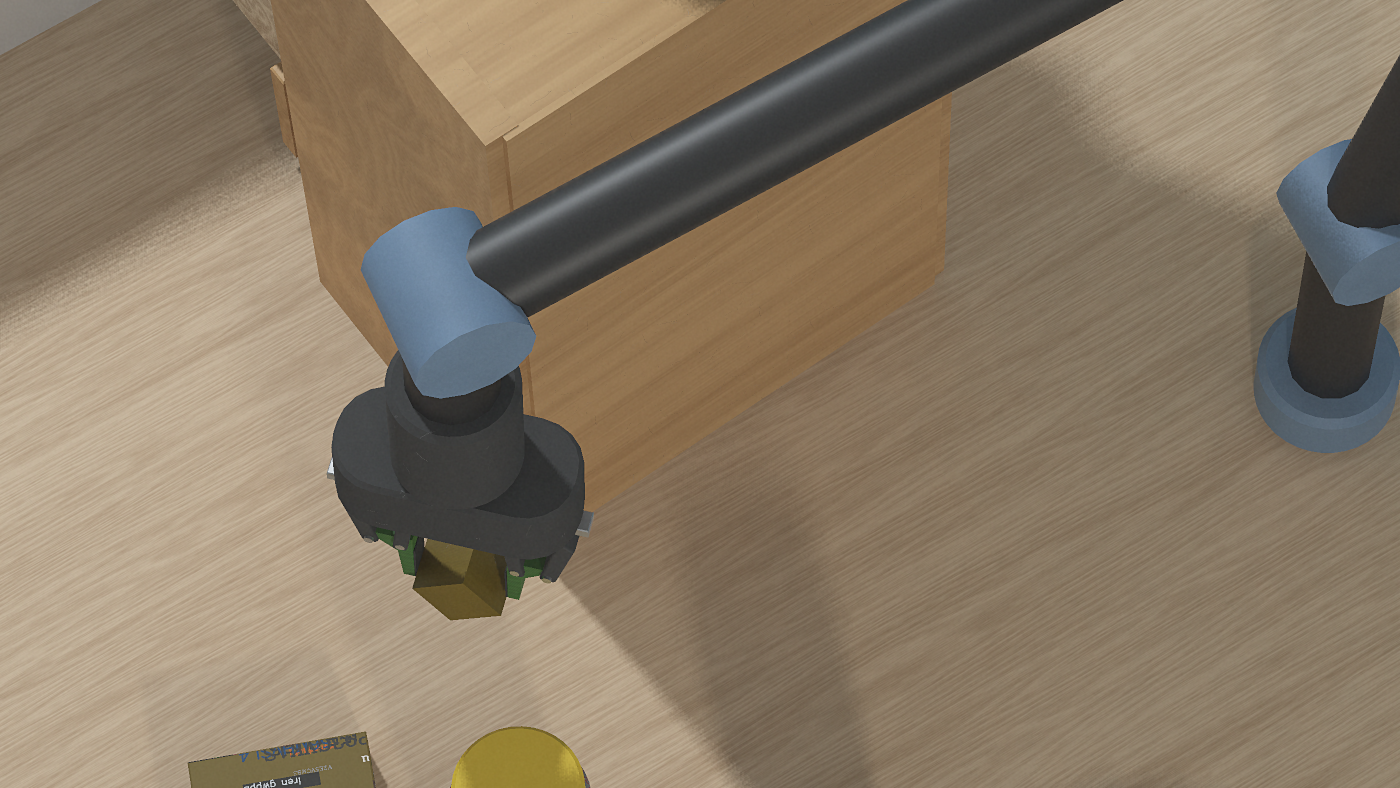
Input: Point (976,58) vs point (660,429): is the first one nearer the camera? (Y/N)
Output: Y.
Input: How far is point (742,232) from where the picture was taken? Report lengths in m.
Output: 2.61 metres.
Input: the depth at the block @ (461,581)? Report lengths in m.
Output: 2.50 metres.
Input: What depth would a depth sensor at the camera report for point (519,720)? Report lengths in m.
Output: 2.71 metres.
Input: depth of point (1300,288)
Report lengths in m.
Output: 2.68 metres.
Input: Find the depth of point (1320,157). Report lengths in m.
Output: 2.60 metres.
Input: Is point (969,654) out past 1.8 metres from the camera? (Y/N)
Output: Y.
